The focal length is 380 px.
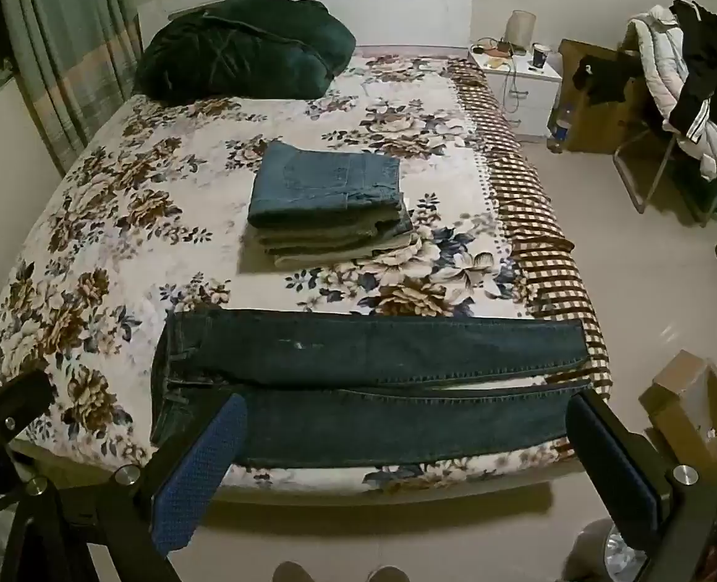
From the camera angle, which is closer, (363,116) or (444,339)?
(444,339)

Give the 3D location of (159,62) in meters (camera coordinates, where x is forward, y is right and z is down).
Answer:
(1.301, -0.915, -0.986)

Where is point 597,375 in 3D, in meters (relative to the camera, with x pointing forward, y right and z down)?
(0.674, 0.493, 0.181)

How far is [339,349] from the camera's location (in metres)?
0.72

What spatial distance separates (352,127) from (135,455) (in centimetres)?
111.6

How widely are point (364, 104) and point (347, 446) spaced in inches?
44.99

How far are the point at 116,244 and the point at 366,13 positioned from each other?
159.0cm

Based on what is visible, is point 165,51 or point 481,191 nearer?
point 481,191

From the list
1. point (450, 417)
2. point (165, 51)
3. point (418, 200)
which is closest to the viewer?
point (450, 417)

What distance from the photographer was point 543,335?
27.93 inches

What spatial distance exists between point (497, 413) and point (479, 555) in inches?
21.92

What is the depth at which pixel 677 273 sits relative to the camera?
1410mm

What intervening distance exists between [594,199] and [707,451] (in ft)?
4.62

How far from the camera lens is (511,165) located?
1034 millimetres

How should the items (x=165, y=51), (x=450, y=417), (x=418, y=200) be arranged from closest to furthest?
1. (x=450, y=417)
2. (x=418, y=200)
3. (x=165, y=51)

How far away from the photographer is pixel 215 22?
1.22 metres

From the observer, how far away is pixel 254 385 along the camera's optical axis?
0.70m

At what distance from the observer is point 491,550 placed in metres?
0.86

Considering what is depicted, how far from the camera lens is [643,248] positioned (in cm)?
150.5

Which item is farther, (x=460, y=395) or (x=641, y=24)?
(x=641, y=24)

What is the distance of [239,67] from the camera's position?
1.27m

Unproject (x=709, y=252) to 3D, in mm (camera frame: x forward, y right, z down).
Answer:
(1472, 1958, -210)

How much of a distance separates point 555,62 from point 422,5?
802 mm
